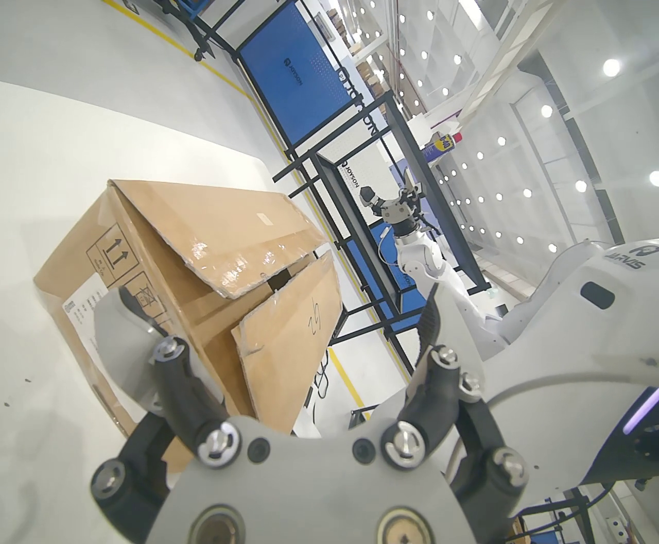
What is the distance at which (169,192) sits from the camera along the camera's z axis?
0.193 metres

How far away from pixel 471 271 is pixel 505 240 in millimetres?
5806

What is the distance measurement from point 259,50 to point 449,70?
12.140 ft

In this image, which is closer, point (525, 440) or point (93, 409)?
point (93, 409)

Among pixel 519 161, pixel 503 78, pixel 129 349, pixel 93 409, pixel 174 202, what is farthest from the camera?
pixel 519 161

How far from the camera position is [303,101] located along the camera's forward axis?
9.828ft

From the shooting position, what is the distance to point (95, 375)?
0.220m

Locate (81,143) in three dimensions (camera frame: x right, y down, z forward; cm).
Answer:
(-31.9, -18.2, 31.1)

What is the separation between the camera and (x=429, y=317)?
10.5cm

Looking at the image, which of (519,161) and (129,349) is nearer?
(129,349)

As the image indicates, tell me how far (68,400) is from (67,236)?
0.149m

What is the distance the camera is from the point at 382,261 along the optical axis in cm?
138.1

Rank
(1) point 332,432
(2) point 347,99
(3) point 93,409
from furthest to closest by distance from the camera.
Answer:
(2) point 347,99
(1) point 332,432
(3) point 93,409

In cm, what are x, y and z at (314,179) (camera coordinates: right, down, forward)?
(-0.3, -53.2, 134.7)

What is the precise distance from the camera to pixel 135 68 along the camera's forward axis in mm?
1411

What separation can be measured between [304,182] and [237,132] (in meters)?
1.192

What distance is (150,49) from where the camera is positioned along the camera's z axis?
161.5cm

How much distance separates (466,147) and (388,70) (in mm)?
2213

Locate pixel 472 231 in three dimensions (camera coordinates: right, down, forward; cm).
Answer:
(360.0, -103.8, 550.3)

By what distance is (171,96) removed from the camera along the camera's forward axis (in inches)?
63.83

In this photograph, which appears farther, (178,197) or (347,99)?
(347,99)

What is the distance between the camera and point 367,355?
2.596 m

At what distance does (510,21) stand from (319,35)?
296.5 centimetres
